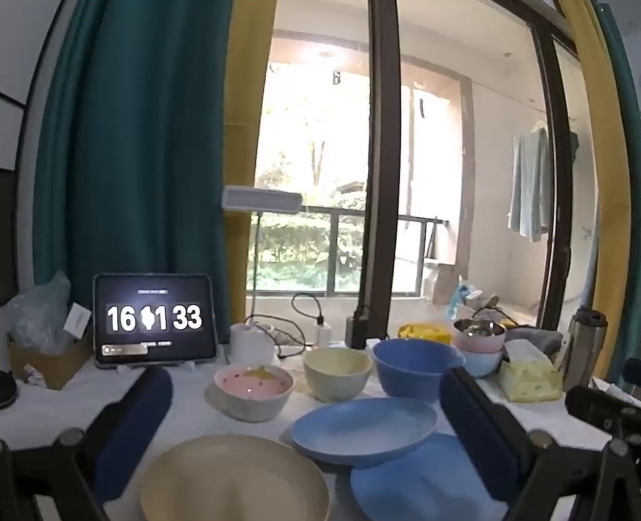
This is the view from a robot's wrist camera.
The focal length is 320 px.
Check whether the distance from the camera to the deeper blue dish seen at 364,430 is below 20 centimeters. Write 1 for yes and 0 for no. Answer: 0
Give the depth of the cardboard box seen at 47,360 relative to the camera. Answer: 35.6 centimeters.
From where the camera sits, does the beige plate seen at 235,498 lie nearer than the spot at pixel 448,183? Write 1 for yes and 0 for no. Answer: 1
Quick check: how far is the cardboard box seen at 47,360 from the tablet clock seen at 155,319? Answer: 23.4 centimeters.
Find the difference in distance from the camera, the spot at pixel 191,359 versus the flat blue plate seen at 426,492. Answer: 28.5 centimeters.
